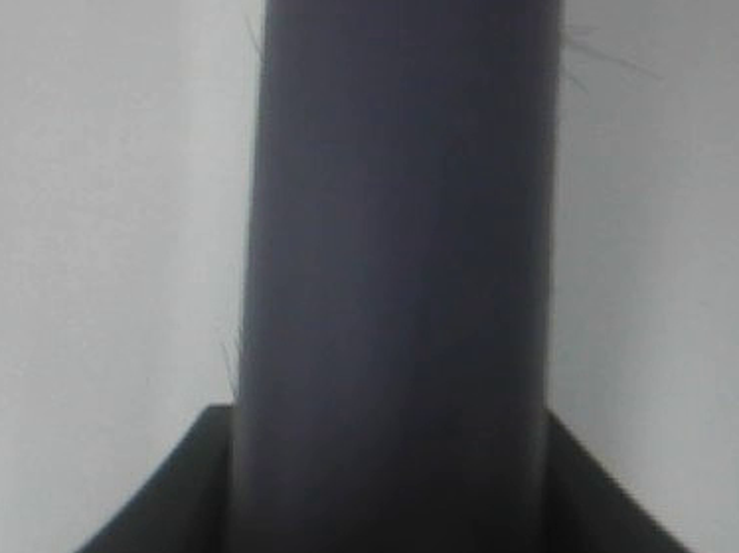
Q1. Quick sanity check: the surface at column 6, row 374 more than 20 centimetres out from the camera? (Y/N)
A1. Y

Q2. I need to know which is nearer the camera, the surface at column 131, row 348 or the surface at column 305, row 455.
A2. The surface at column 305, row 455

Q3. How far away does the surface at column 704, row 236 sit from the point where this was shot in centimetres?
A3. 26 centimetres

Q4. Who's farther from the camera here, the surface at column 30, row 378 or the surface at column 536, row 435?
A4. The surface at column 30, row 378

